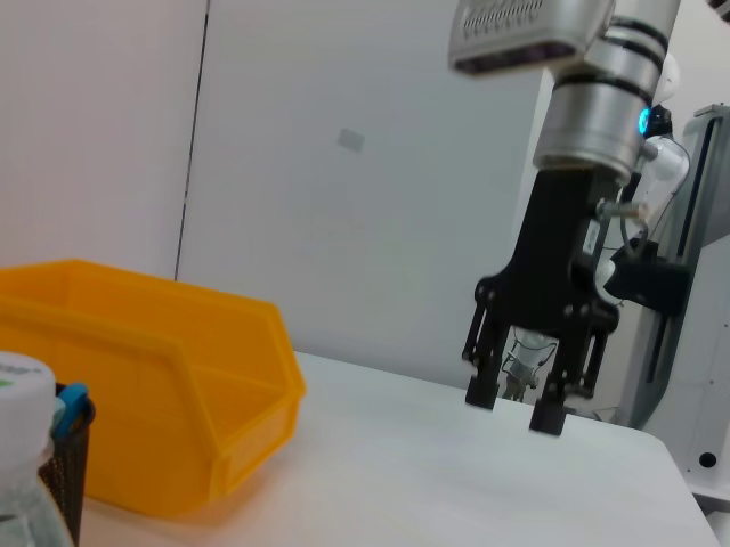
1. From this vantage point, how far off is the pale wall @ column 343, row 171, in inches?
32.5 inches
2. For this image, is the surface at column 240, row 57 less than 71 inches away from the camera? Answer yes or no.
yes
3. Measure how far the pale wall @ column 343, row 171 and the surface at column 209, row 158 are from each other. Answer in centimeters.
16.9 centimeters
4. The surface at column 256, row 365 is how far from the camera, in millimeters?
528 millimeters
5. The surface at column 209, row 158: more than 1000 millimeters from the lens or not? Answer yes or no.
no
